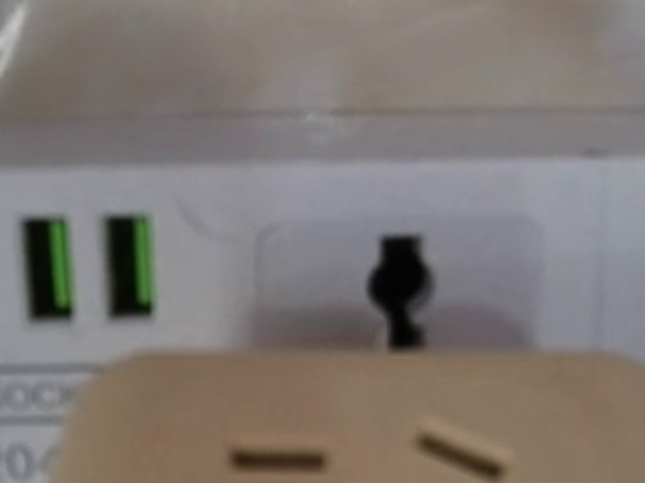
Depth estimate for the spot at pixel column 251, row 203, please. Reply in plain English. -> Roughly 117 mm.
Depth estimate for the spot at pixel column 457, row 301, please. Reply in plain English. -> Roughly 123 mm.
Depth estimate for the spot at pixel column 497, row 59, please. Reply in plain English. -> Roughly 146 mm.
